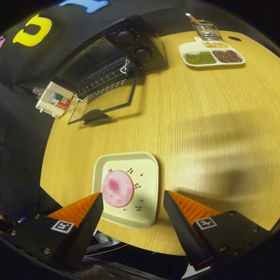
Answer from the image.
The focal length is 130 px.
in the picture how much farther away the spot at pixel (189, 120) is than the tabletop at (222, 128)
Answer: 3.4 cm.
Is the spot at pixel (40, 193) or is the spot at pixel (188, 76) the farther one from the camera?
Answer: The spot at pixel (40, 193).
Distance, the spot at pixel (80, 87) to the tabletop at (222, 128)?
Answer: 45.2 cm.
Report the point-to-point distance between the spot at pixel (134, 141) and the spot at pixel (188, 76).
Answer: 19.5 cm.
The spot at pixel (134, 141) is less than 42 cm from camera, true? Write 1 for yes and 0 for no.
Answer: 1
